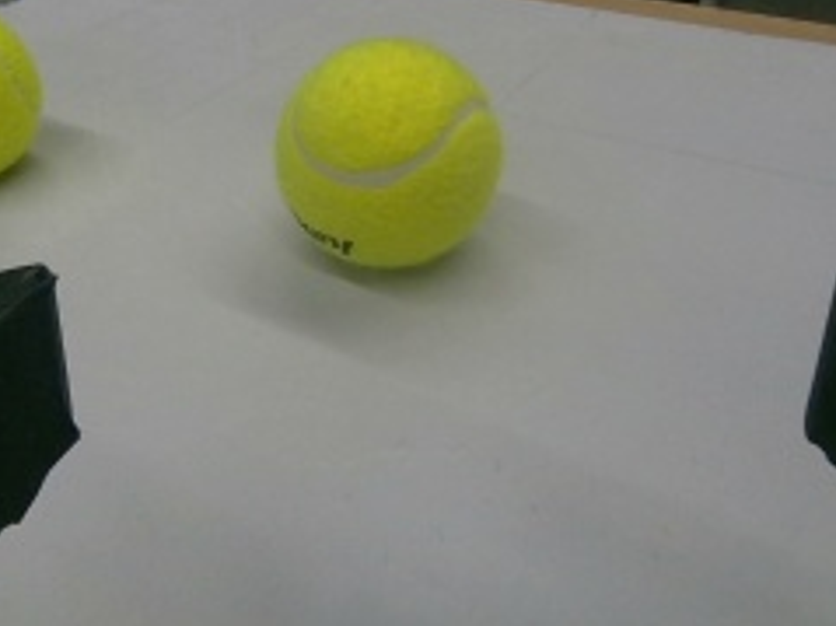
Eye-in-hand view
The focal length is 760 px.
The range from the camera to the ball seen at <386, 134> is 0.20 metres.
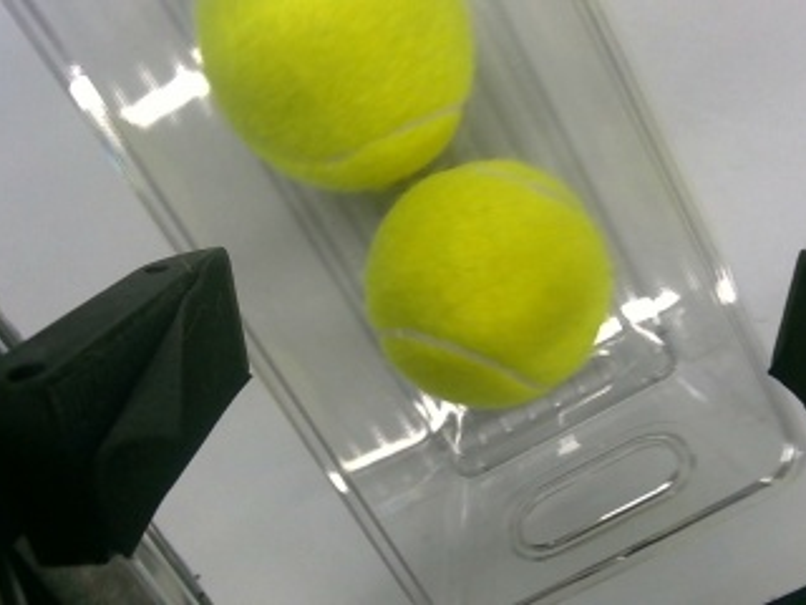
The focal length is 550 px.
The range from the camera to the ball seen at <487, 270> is 0.13 metres.
